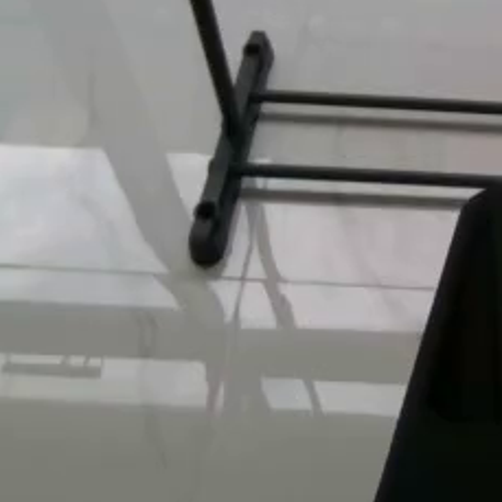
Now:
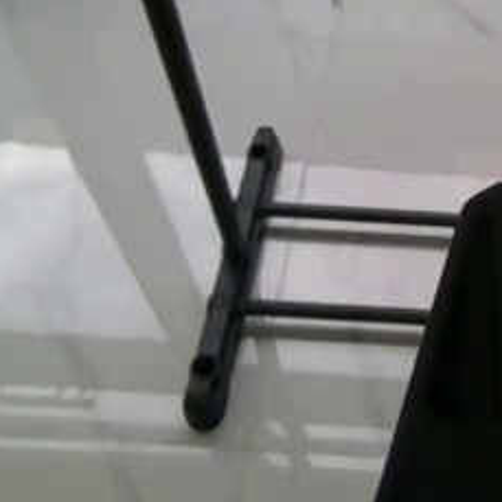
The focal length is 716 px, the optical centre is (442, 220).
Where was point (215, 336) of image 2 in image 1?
[216, 190]
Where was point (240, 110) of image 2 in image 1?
[236, 19]
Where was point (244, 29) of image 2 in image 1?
out of view
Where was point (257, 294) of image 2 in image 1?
[253, 159]
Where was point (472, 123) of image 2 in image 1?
[442, 32]
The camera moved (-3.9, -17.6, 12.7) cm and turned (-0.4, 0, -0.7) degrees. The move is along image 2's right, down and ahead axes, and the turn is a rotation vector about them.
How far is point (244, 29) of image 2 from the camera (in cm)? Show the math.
Match in image 1: out of view, so can't triangulate
Estimated depth ≈ 113.0 cm
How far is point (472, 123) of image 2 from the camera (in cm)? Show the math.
Match in image 1: (442, 32)
Lens distortion: small
With the camera's turn undone = (442, 32) rotated by (0.4, 0, 0.7) degrees = (444, 27)
Parallax in y = 27 - 123 = -96 px
Pixels from centre = 27 - 220 = -193 px
Depth = (focal length * move down - pixels from centre * move ahead) / parallax = (716 * (-17.6) - (-193) * 12.7) / (-96) = (-12601.6 - (-2451.1)) / (-96) = -10150.5 / (-96) = 105.7 cm
